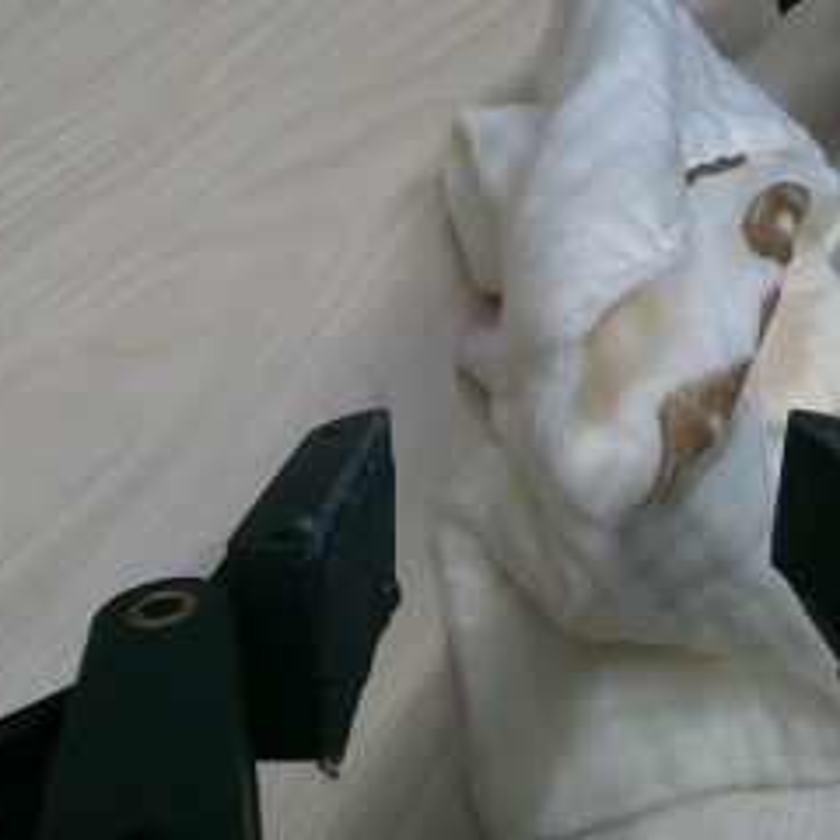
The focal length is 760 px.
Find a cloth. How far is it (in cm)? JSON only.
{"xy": [642, 187], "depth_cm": 9.7}
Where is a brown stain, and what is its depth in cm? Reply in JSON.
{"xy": [698, 404], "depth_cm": 10.2}
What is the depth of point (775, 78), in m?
0.249
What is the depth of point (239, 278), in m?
0.174
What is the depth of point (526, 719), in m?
0.136
